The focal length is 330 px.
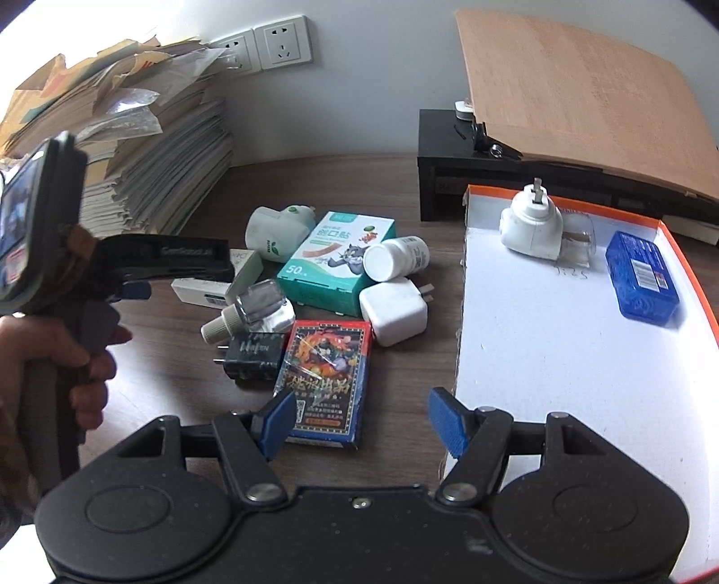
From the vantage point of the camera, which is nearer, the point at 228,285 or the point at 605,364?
the point at 605,364

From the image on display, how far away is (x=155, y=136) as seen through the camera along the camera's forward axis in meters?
0.323

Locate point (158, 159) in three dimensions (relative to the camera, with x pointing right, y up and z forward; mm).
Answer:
(-257, 196, 333)

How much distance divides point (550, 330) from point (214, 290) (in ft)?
0.919

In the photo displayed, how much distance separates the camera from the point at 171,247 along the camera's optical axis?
16.7 centimetres

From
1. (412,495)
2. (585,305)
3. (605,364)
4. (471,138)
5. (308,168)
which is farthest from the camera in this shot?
(308,168)

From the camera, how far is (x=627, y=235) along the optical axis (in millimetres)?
245

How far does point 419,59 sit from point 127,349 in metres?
0.517

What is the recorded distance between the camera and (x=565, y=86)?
0.262 metres

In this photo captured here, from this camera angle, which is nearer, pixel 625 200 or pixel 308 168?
pixel 625 200

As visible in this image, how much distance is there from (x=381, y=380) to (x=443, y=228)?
18.5 cm

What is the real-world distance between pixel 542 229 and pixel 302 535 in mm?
280

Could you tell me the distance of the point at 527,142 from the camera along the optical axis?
0.252 m

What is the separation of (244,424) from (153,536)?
0.053m

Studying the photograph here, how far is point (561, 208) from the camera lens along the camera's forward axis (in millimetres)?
275

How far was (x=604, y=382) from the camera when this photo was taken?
7.66 inches

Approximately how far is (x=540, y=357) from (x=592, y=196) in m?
0.259

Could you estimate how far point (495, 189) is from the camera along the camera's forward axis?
0.286 meters

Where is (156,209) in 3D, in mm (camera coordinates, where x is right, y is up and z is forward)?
(-250, 128, 337)

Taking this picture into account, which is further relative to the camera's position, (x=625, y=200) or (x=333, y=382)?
(x=625, y=200)

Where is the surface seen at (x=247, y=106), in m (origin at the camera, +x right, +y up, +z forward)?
(-0.191, 0.349, 0.458)

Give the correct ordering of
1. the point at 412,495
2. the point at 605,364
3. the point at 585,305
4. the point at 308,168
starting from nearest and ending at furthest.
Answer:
the point at 412,495, the point at 605,364, the point at 585,305, the point at 308,168

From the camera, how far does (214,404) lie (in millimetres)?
228
